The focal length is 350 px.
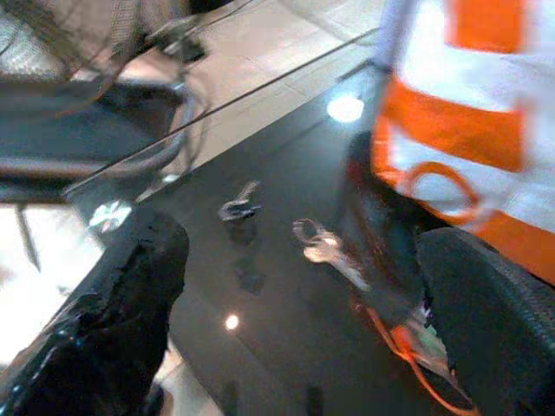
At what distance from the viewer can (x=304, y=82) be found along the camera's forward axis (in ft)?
1.314

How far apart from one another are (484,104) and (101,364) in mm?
226

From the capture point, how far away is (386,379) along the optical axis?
0.718ft

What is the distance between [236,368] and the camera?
23.0 centimetres

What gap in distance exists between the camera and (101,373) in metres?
0.061

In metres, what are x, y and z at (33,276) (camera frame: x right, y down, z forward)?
(-0.569, 0.167, 0.814)

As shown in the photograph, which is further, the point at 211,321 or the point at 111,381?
the point at 211,321

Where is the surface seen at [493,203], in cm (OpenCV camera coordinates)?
(14.2, -0.1, 22.7)

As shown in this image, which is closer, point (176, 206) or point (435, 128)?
point (435, 128)

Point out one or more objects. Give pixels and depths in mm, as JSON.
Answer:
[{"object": "dark worktop", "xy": [259, 329], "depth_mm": 243}]

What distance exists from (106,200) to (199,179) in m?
0.082

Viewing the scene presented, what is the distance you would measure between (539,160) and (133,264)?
0.712ft

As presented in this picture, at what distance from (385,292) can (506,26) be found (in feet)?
0.575

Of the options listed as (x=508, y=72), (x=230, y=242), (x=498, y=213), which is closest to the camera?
(x=508, y=72)

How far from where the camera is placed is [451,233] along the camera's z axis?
9.0 centimetres

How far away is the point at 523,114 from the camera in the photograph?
7.45 inches

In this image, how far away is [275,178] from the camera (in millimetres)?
319

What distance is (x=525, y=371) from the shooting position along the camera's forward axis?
0.062 metres
